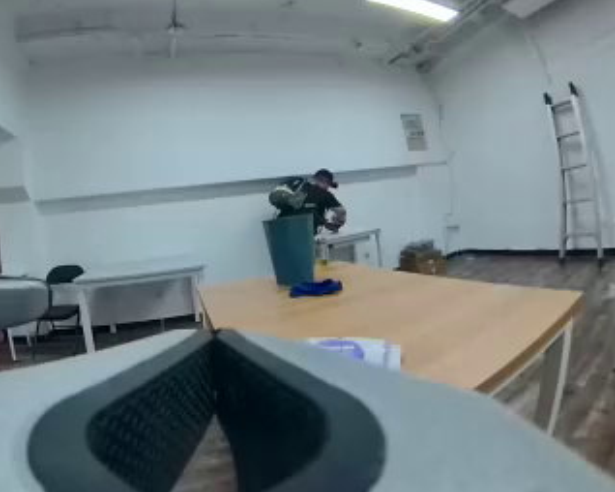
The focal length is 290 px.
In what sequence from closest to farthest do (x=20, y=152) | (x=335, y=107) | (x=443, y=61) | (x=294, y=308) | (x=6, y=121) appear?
1. (x=294, y=308)
2. (x=6, y=121)
3. (x=20, y=152)
4. (x=335, y=107)
5. (x=443, y=61)

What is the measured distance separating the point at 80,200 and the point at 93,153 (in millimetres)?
497

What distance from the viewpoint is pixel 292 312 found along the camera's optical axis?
913mm

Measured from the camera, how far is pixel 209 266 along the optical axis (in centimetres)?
292.2

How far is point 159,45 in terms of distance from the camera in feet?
7.58

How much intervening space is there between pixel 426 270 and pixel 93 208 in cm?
394.5

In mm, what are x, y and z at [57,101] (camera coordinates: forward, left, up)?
(1968, 2480, 1397)

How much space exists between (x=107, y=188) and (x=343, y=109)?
298.1 centimetres

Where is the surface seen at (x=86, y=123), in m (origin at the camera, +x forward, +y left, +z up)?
(2.149, 2.164, 1.174)

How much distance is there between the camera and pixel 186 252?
110.29 inches

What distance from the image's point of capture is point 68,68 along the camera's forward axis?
77.70 inches

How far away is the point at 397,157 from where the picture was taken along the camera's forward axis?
3.99 m

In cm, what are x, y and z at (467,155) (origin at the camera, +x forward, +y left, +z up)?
(413.0, -238.7, 119.9)

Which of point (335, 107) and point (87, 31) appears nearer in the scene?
point (87, 31)

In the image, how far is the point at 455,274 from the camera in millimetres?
3633

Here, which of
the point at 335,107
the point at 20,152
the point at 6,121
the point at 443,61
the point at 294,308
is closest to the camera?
the point at 294,308

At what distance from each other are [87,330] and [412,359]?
209.9 centimetres

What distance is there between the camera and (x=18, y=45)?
1442 mm

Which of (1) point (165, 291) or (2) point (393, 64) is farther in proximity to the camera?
(2) point (393, 64)

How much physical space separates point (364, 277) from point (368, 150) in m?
2.90

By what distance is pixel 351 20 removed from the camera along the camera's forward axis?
120.12 inches

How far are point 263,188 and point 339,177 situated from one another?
39.71 inches

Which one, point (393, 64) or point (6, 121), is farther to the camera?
point (393, 64)
